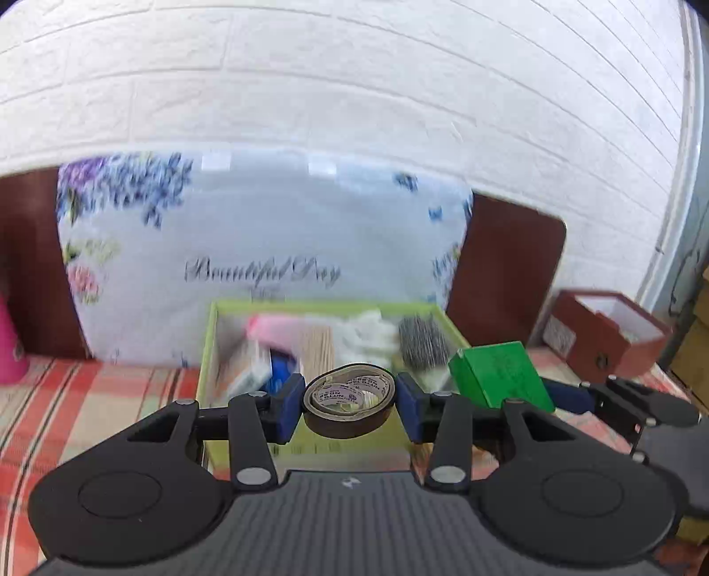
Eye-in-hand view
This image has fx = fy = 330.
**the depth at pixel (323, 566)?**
3.7 cm

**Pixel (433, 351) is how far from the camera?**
31.7 cm

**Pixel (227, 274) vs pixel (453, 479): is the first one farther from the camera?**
yes

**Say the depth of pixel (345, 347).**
34.2 cm

